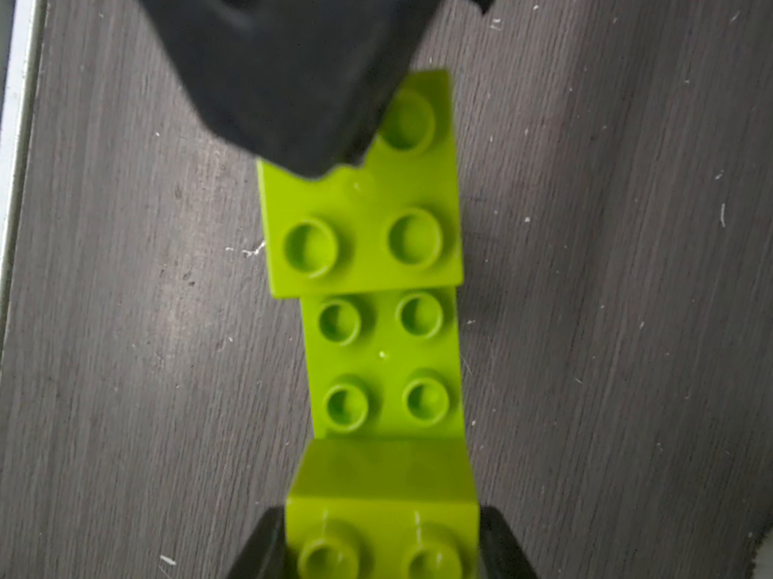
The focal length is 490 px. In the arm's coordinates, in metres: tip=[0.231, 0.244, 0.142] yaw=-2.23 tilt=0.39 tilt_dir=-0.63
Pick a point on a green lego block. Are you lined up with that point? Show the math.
Green lego block: at (382, 354)
Where the gripper would land: (393, 531)
Gap right in the image ≈ -0.003 m
Gap up in the image ≈ 0.032 m
Image right, in the arm's axes = (cos(yaw), sin(yaw)) = (cos(-2.23), sin(-2.23)) = (-0.612, -0.790)
Image up, in the arm's axes = (-sin(yaw), cos(yaw)) = (0.790, -0.612)
Move = gap right * image right + gap up * image up = -0.003 * (-0.612, -0.790) + 0.032 * (0.790, -0.612) = (0.027, -0.017) m
New position = tip + move = (0.231, 0.244) + (0.027, -0.017) = (0.258, 0.227) m
Length of the move = sqrt(0.027^2 + (-0.017)^2) = 0.032 m
Lined up (within 0.02 m)? 0.032 >= 0.02, so no
